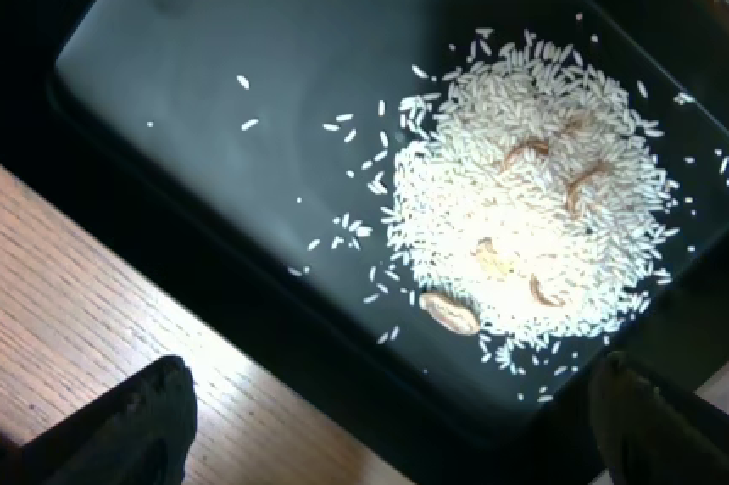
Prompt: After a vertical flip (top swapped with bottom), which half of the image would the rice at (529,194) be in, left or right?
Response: right

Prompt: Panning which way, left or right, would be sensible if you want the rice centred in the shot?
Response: right

